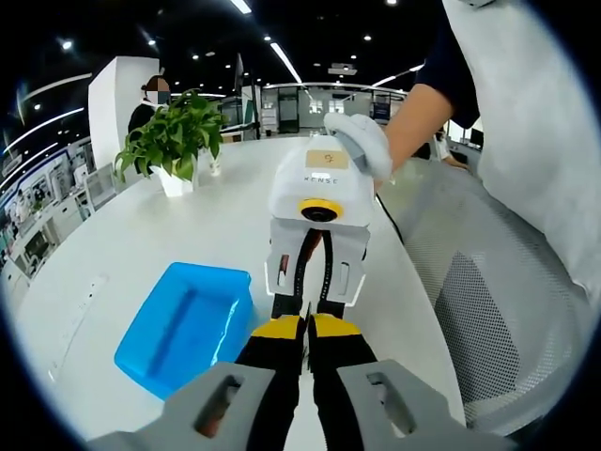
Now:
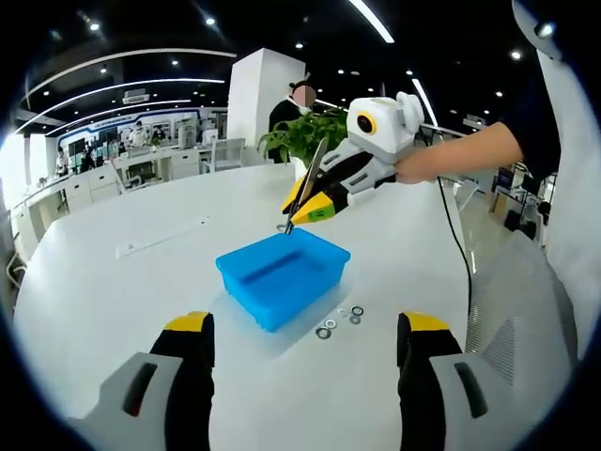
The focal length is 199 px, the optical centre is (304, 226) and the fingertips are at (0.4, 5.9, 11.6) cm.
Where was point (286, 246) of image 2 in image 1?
[175, 289]
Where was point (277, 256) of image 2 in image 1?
[172, 307]
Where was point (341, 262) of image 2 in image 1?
[244, 288]
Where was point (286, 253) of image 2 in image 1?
[179, 298]
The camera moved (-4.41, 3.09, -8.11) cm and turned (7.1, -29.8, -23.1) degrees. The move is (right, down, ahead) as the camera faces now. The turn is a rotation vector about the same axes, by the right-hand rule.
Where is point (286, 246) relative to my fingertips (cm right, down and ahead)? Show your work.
In image 1: (175, 289)
Lens distortion: large, but it has little effect on this depth
With the camera's turn undone = (175, 289) rotated by (-7.1, 29.8, 23.1) degrees = (273, 274)
Disparity in y = 274 − 246 = 28 px
Pixels from centre = 274 − 226 = 48 px
Depth = (focal length × move down − pixels from centre × move ahead) ÷ disparity = (199 × 3.09 − 48 × (-8.11)) ÷ 28 = (614.91 − (-389.28)) ÷ 28 = 1004.19 ÷ 28 = 35.9 cm
Right of the camera = (x − centre x) × depth ÷ focal length = (286 − 304) × 35.9 ÷ 199 = -3.2 cm
Down from the camera = (y − centre y) × depth ÷ focal length = (246 − 226) × 35.9 ÷ 199 = 3.6 cm
From the fingertips = (right, down, depth) − fingertips = (-3.2, 3.6, 35.9) − (0.4, 5.9, 11.6) = (-3.6, -2.3, 24.3) cm
Between the fingers? no
